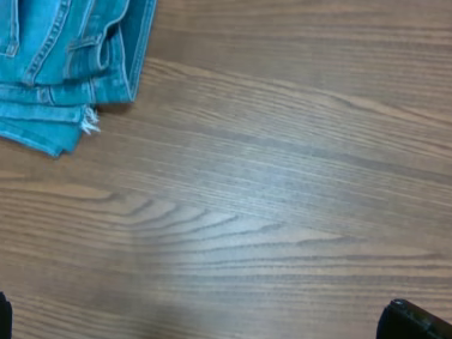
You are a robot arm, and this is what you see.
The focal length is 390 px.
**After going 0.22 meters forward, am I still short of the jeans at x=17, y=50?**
yes

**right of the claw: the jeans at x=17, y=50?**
no

